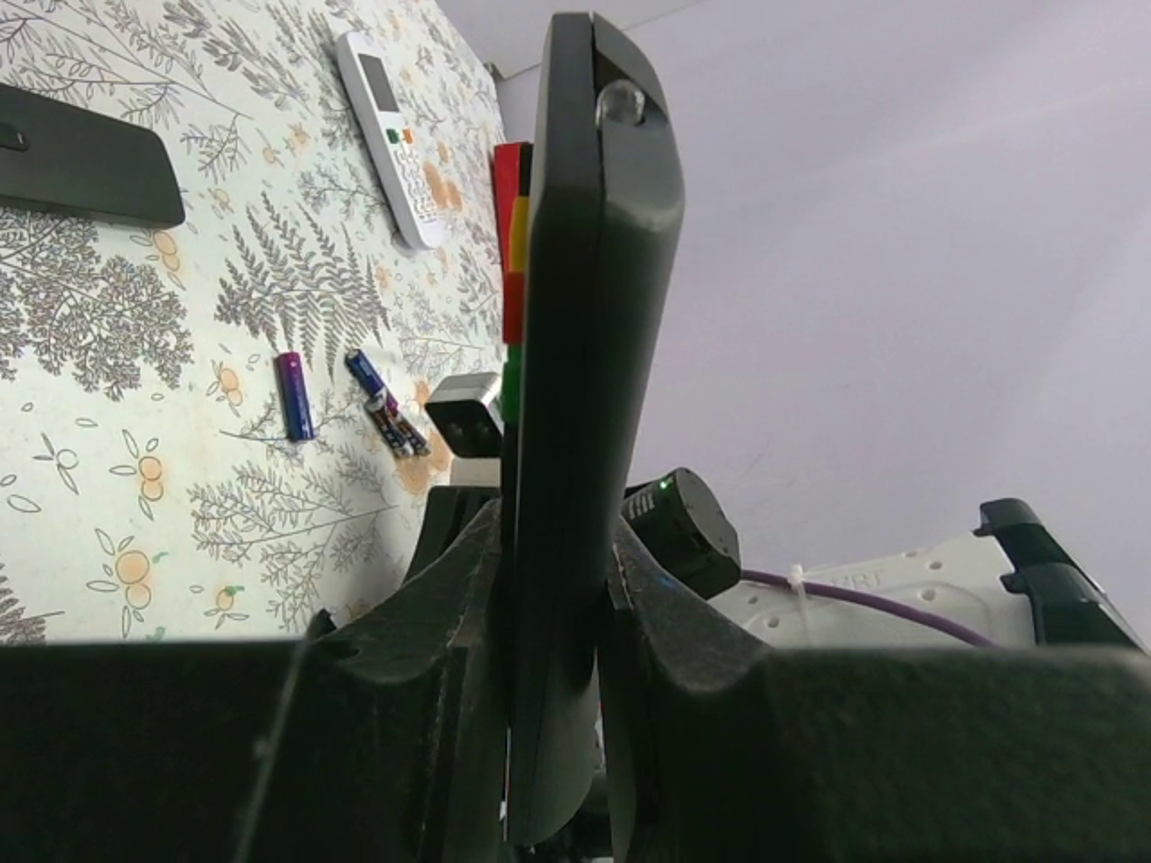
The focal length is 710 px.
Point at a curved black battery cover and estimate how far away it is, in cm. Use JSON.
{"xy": [74, 160], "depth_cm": 23.6}
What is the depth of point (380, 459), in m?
0.41
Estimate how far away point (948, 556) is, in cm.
39.7
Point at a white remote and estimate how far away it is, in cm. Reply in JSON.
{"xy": [389, 139], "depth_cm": 46.5}
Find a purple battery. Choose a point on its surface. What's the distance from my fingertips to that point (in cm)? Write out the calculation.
Where the fingertips would meet: pixel (554, 523), depth ≈ 14.9 cm
Purple battery: pixel (290, 369), depth ≈ 33.3 cm
Ahead = object depth − fingertip depth = 33.3 − 14.9 = 18.4 cm
Right of the fingertips ≈ -12.7 cm
Down from the fingertips ≈ -5.0 cm
Distance = √(ahead² + right² + down²) = √(18.4² + (-12.7)² + (-5.0)²) = 22.9 cm
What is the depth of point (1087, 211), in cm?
70.2
